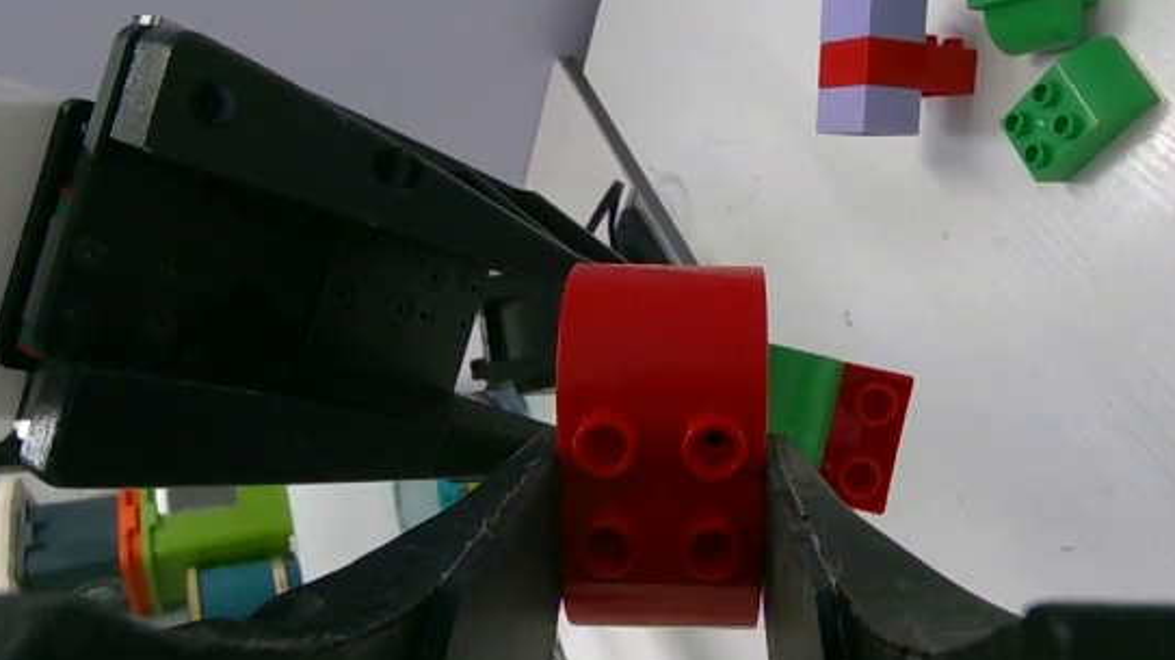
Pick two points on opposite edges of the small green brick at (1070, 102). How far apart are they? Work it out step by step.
Actual span ~ 3.5 cm
Edges: (1044, 74), (1107, 144)
Apparent span = sqrt((1107 - 1044)**2 + (144 - 74)**2) = 94 px
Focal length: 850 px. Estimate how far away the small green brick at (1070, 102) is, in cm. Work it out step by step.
Depth = focal length * actual span / apparent span = 850 * 3.5 / 94 = 31.6 cm
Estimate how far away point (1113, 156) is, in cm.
31.7
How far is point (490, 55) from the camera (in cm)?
74.1
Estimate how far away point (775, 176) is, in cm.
50.8
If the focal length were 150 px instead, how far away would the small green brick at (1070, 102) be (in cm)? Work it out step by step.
Depth = focal length * actual span / apparent span = 150 * 3.5 / 94 = 5.6 cm
